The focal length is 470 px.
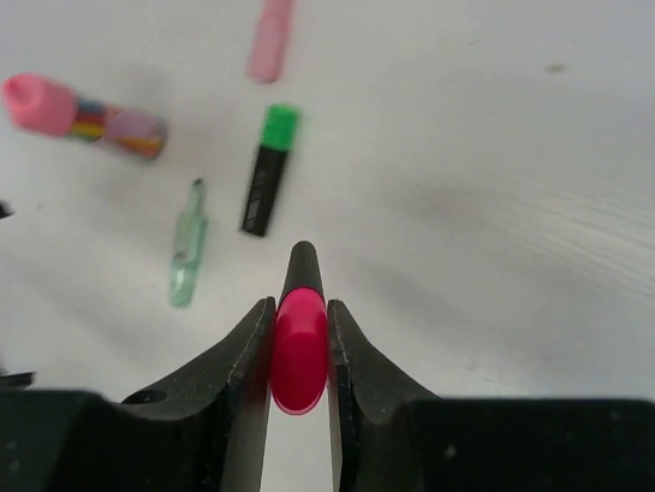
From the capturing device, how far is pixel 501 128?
30.8cm

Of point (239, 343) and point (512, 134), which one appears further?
point (512, 134)

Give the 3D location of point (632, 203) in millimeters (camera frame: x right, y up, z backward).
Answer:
(177, 24, -274)

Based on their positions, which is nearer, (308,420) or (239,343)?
(239,343)

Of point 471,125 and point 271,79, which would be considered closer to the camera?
point 471,125

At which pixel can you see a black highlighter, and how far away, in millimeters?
(299, 354), 139 millimeters

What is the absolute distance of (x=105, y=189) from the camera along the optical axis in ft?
1.582

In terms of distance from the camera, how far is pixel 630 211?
274mm

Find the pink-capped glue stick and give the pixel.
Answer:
[82, 117]

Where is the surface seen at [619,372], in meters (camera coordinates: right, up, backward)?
(0.171, -0.074, -0.273)

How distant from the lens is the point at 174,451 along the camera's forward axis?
0.160ft

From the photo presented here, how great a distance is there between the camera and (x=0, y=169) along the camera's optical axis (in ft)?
1.877

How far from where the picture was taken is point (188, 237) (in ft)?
1.352

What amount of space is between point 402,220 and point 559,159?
107mm

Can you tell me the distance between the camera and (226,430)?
0.062 meters

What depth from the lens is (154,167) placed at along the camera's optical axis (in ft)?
1.478

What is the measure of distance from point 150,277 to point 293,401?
35.2cm

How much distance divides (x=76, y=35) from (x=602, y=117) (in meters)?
0.518

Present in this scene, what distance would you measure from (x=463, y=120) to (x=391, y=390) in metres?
0.276
